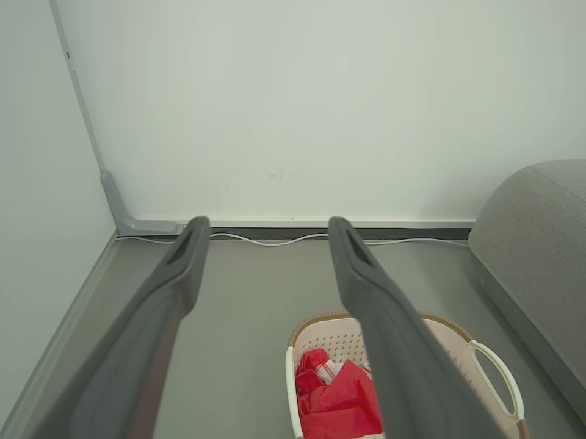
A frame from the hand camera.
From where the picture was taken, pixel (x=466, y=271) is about 74.0cm away.
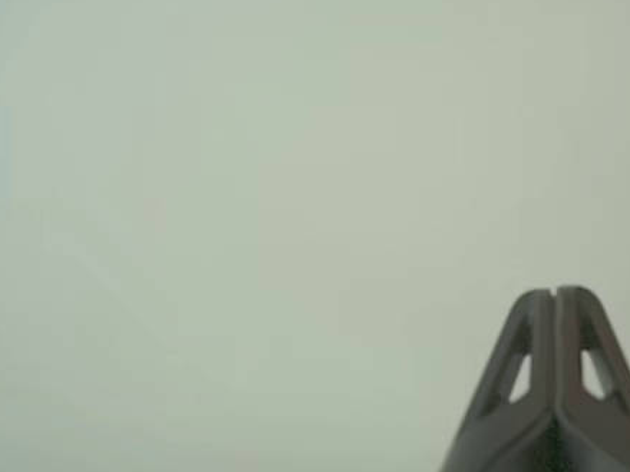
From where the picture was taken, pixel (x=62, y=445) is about 86.2cm away.
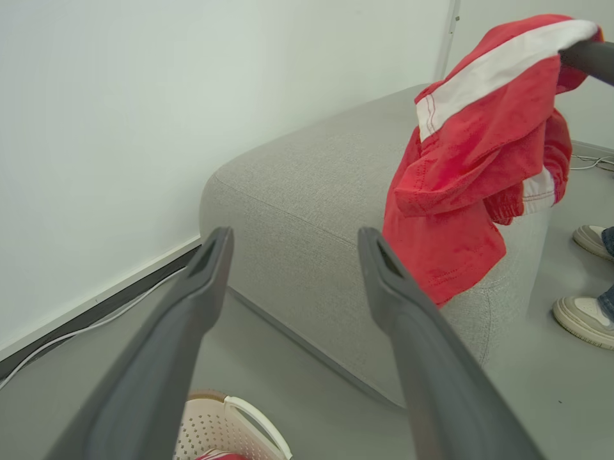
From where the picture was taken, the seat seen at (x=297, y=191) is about 46.1cm away.
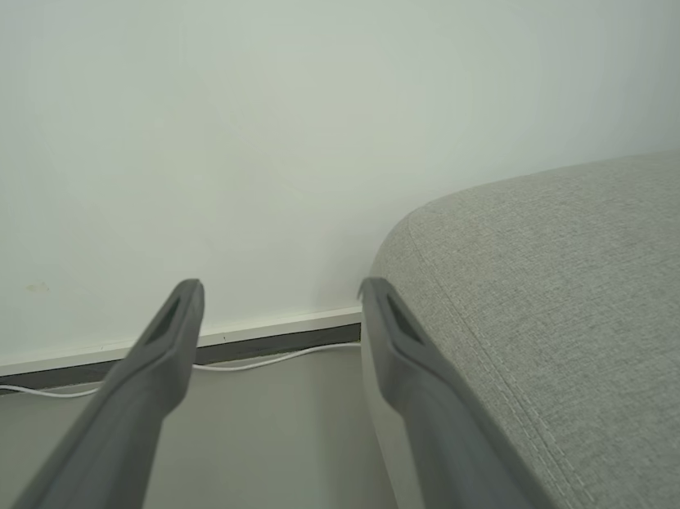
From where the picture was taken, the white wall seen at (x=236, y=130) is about 42.9cm away.
